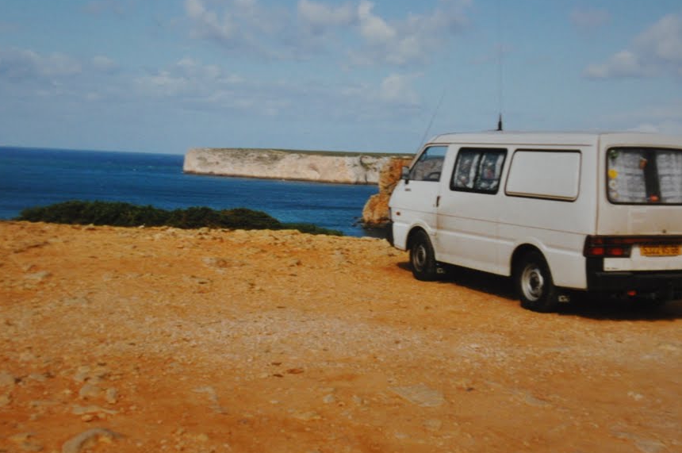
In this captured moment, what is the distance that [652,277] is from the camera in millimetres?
8716

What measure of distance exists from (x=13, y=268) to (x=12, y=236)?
92.1 inches

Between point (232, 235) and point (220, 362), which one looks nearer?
point (220, 362)

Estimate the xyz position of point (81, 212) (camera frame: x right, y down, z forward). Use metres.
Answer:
(-7.37, -0.40, 20.05)

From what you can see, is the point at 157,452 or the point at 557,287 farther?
the point at 557,287

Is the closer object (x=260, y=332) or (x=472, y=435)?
(x=472, y=435)

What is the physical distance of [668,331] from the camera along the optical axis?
28.3ft

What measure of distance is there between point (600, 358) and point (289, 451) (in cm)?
392

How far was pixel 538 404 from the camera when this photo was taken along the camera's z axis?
18.6 feet

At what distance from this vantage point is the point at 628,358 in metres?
7.20

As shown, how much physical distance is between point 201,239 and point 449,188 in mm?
5054

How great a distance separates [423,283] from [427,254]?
47 cm

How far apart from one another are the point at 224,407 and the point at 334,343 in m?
2.10

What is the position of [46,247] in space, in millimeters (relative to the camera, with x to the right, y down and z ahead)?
(-4780, 348, 11459)

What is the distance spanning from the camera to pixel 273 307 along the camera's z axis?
29.4 feet

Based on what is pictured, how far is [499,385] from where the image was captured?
20.1 ft

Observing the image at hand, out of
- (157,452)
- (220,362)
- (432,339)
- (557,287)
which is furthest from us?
(557,287)

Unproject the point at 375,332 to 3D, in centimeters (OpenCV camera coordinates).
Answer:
(38, 117, 787)

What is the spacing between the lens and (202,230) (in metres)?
14.3

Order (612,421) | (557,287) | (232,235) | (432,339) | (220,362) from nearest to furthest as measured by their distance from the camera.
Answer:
(612,421) < (220,362) < (432,339) < (557,287) < (232,235)

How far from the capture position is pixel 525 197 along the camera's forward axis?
371 inches

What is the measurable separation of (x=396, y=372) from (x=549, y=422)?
152cm

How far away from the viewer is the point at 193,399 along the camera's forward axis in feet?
18.0
